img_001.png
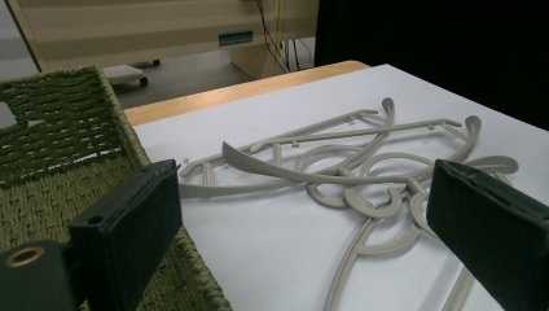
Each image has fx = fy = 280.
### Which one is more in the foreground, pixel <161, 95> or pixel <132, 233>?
pixel <132, 233>

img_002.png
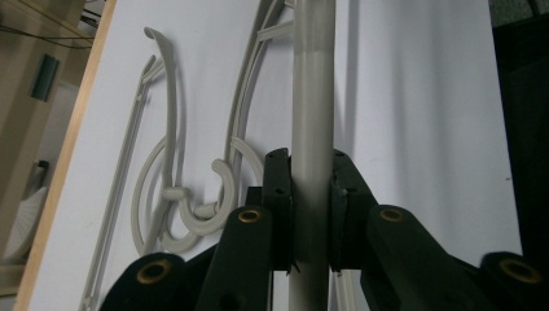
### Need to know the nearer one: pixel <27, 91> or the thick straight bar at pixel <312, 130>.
thick straight bar at pixel <312, 130>

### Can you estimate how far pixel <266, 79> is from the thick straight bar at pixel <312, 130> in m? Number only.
0.181

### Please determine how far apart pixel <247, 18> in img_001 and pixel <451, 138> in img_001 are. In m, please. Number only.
1.331

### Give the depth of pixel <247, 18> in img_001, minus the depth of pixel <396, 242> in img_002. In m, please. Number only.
1.438

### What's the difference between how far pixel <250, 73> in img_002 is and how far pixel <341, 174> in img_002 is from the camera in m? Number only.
0.173

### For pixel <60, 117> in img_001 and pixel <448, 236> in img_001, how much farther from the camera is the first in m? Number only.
0.216

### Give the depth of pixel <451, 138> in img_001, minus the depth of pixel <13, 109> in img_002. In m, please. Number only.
-0.677

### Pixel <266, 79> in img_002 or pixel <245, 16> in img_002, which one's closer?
pixel <266, 79> in img_002

